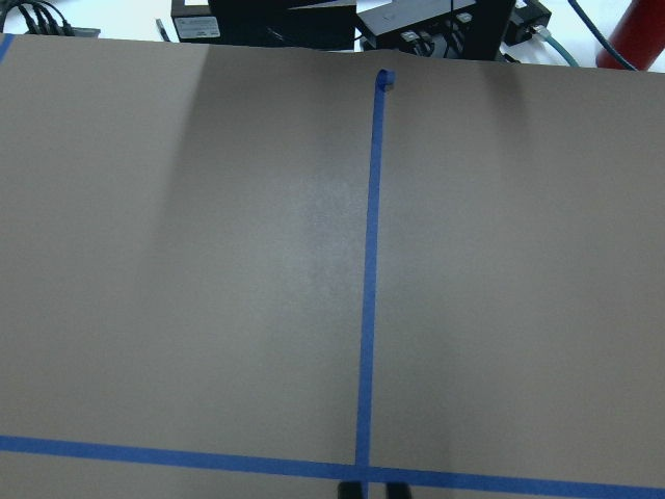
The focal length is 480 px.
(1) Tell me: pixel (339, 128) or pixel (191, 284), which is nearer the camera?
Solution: pixel (191, 284)
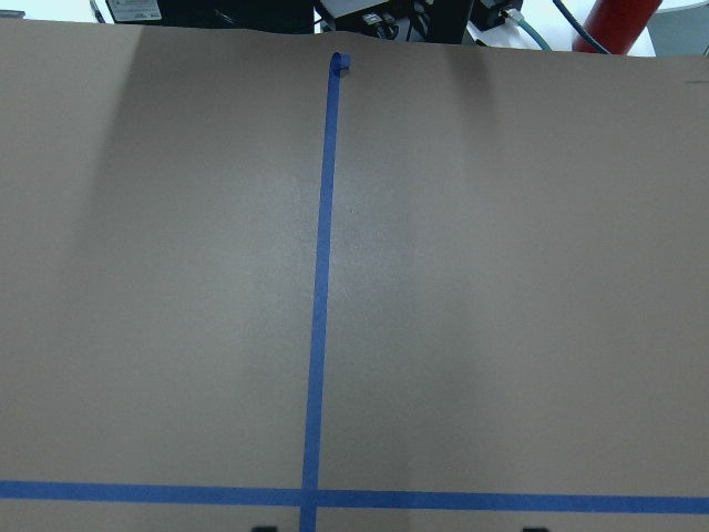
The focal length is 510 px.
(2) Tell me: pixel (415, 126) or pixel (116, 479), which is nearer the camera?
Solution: pixel (116, 479)
